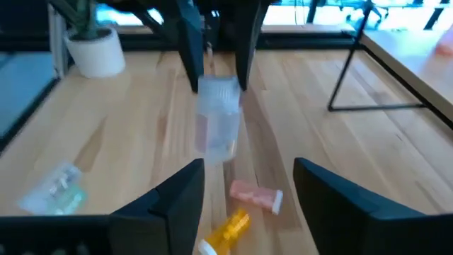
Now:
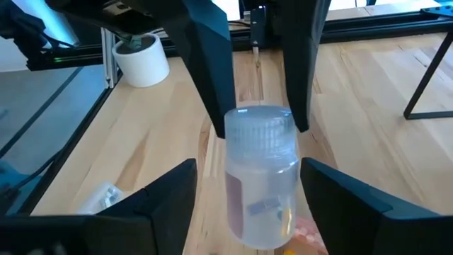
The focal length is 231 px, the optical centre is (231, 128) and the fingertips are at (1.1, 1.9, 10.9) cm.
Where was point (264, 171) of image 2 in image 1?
[220, 112]
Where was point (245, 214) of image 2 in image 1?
[208, 139]
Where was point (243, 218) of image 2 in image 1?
[206, 140]
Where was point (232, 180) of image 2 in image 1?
[201, 118]
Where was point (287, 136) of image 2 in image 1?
[234, 92]
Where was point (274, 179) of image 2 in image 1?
[226, 118]
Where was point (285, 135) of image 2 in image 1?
[233, 92]
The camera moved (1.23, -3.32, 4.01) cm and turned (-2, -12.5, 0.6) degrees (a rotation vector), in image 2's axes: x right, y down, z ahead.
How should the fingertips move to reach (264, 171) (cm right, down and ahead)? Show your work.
In image 1: (220, 112)
Lens distortion: small
With the camera's turn undone = (220, 112) rotated by (2, 12.5, -0.6) degrees = (271, 103)
Shift in y = 103 - 171 = -68 px
Pixels from centre = 103 - 128 = -25 px
Depth = (focal length × move down - pixels from centre × move ahead) / shift = (231 × (-3.32) - (-25) × 4.01) / (-68) = (-766.92 - (-100.25)) / (-68) = -666.67 / (-68) = 9.8 cm
Right of the camera = (x - centre x) × depth / focal length = (264 - 231) × 9.8 / 231 = 1.4 cm
Down from the camera = (y - centre y) × depth / focal length = (171 - 128) × 9.8 / 231 = 1.8 cm
Offset = (right, down, depth) - fingertips = (1.4, 1.8, 9.8) - (1.1, 1.9, 10.9) = (0.3, -0.1, -1.1) cm
Would the fingertips close on that exact spot? yes
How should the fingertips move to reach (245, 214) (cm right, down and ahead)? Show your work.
In image 1: (208, 139)
Lens distortion: small
With the camera's turn undone = (208, 139) rotated by (2, 12.5, -0.6) degrees = (259, 131)
Shift in y = 131 - 214 = -83 px
Pixels from centre = 131 - 128 = 3 px
Depth = (focal length × move down - pixels from centre × move ahead) / shift = (231 × (-3.32) - 3 × 4.01) / (-83) = (-766.92 - 12.03) / (-83) = -778.95 / (-83) = 9.4 cm
Right of the camera = (x - centre x) × depth / focal length = (245 - 231) × 9.4 / 231 = 0.6 cm
Down from the camera = (y - centre y) × depth / focal length = (214 - 128) × 9.4 / 231 = 3.5 cm
Offset = (right, down, depth) - fingertips = (0.6, 3.5, 9.4) - (1.1, 1.9, 10.9) = (-0.5, 1.6, -1.5) cm
Would the fingertips close on that exact spot? maybe
